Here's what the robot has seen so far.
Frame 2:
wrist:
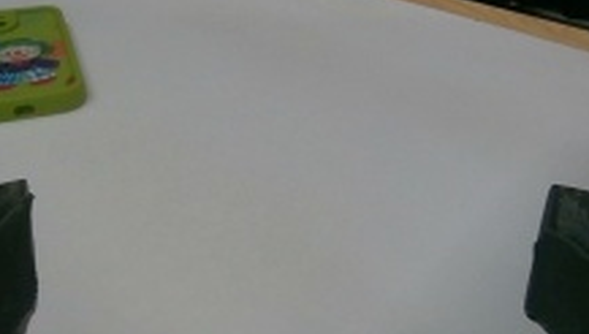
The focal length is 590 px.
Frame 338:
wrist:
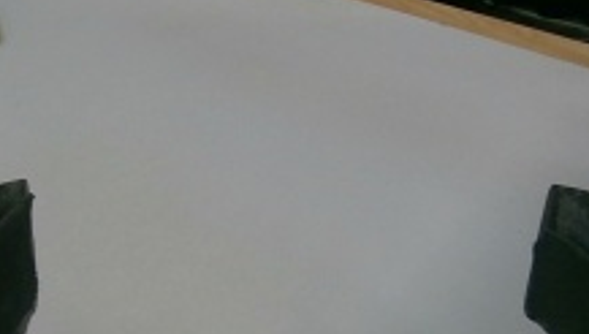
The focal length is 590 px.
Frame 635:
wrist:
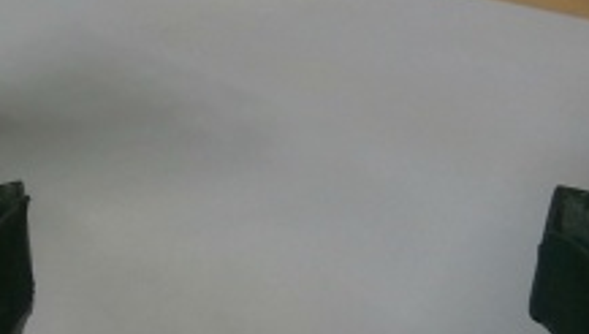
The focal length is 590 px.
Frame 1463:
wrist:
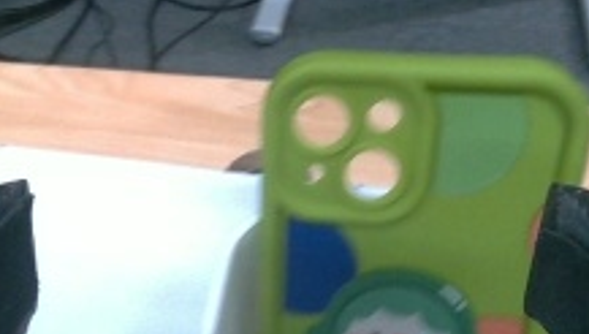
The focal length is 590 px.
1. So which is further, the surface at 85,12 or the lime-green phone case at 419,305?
the surface at 85,12
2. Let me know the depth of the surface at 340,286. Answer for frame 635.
approx. 0.250 meters
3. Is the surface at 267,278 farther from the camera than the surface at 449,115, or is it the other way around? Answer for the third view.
the surface at 449,115
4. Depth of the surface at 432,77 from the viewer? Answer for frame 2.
approx. 0.402 meters
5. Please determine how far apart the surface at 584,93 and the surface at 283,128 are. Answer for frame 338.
approx. 0.194 meters
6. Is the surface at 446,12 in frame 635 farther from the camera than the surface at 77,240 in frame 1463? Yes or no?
yes
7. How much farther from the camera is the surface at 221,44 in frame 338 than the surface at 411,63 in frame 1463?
0.265 meters
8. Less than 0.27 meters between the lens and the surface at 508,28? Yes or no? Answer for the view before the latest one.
no
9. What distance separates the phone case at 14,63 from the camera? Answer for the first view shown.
approx. 0.365 meters
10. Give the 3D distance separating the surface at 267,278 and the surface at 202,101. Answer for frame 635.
approx. 0.138 meters
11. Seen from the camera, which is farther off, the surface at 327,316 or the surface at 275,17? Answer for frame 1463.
the surface at 275,17
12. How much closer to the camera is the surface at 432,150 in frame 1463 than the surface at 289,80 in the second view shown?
0.225 meters
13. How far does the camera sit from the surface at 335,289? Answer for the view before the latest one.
approx. 0.249 meters
